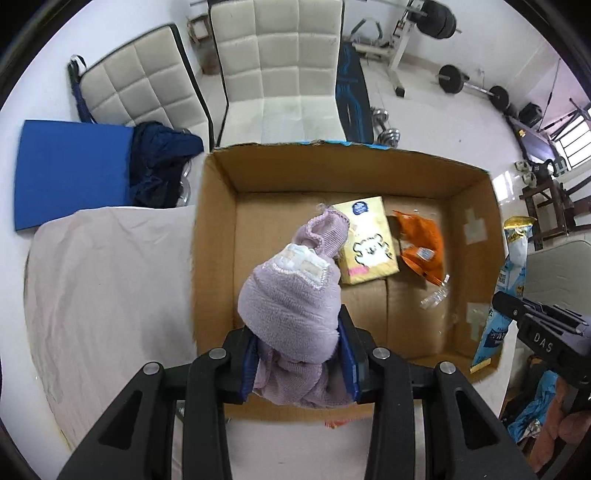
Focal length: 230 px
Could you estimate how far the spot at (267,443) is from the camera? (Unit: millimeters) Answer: 245 millimeters
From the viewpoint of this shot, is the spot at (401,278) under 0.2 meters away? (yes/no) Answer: No
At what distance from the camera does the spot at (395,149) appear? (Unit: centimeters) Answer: 18.9 centimeters
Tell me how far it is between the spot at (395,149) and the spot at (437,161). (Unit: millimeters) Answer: 60 millimeters
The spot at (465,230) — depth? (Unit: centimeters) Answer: 25.9 centimeters
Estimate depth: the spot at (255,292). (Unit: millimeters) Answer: 86 millimeters
